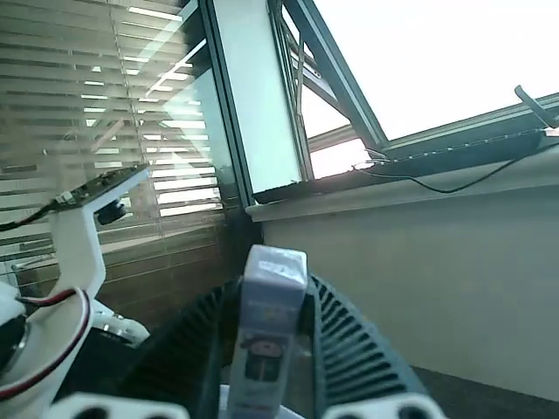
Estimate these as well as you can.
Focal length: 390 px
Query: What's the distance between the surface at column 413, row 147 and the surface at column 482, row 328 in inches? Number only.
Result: 20.2
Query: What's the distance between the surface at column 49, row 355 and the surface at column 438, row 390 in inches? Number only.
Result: 19.2
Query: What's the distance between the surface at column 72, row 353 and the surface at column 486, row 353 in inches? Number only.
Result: 19.0
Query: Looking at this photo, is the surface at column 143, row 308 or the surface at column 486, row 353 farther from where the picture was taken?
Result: surface at column 143, row 308
